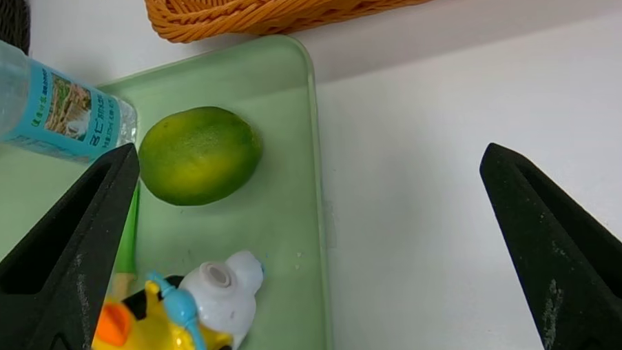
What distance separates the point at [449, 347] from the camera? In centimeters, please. 26.0 cm
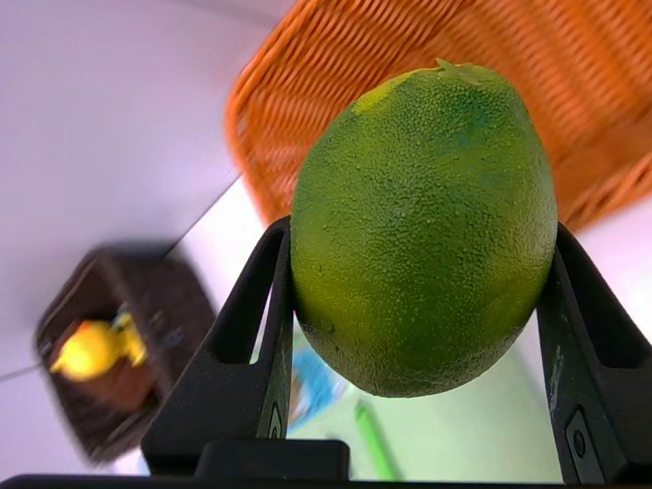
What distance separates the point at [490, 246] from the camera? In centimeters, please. 9.0 cm
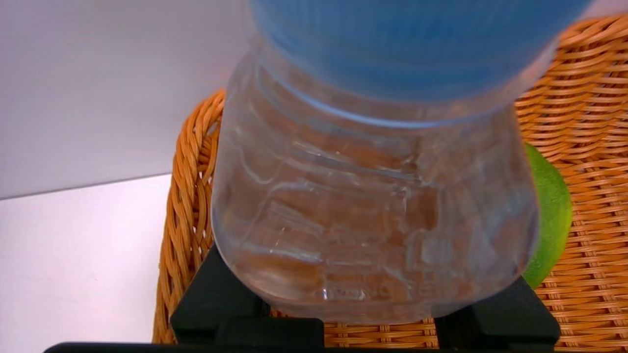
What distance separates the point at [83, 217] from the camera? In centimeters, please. 27.0 cm
